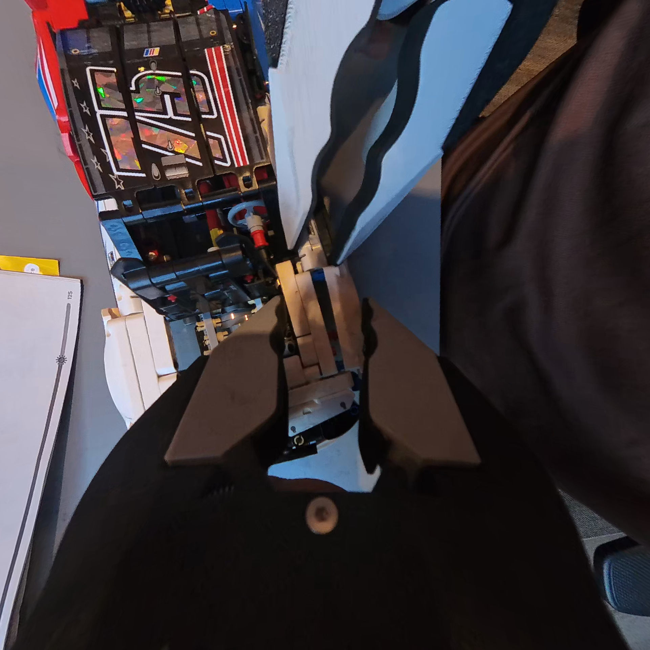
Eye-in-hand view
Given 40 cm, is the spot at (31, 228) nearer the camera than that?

yes

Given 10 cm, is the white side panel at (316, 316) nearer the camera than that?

no

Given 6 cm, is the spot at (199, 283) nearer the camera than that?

no

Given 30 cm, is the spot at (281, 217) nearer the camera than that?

yes

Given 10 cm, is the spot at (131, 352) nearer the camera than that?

no

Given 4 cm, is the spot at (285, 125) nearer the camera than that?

no

